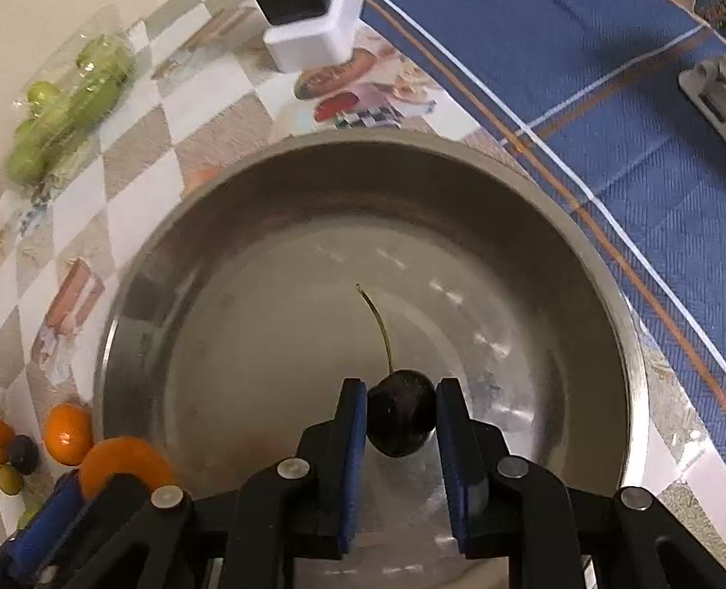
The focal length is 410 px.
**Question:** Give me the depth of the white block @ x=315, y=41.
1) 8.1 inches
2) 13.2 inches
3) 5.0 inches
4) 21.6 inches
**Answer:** 1)

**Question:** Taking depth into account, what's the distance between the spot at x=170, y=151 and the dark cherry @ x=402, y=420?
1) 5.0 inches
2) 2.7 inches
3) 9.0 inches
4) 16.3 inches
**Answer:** 3)

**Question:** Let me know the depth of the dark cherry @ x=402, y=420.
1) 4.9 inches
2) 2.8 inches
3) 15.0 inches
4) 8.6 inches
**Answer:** 1)

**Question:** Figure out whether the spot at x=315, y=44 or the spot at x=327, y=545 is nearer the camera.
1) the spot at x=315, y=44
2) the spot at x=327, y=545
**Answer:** 2)

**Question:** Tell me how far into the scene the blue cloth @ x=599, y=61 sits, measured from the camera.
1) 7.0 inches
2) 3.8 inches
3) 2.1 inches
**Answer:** 1)

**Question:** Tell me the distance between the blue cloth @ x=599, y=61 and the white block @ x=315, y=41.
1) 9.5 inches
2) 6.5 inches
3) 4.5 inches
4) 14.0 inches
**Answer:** 2)

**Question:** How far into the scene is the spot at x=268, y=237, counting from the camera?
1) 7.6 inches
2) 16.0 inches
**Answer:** 1)

